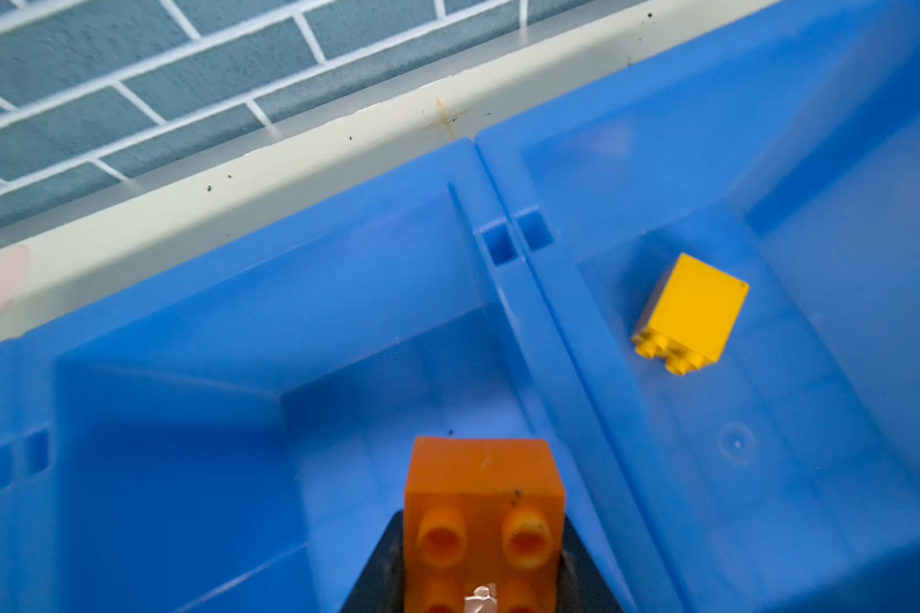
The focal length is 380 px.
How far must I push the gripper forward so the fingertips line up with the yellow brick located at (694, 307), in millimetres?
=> 84 millimetres
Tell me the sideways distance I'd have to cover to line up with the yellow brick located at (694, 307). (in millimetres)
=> 95 millimetres to the right
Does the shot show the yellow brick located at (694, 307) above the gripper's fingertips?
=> yes
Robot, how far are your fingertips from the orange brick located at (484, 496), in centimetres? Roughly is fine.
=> 3 centimetres
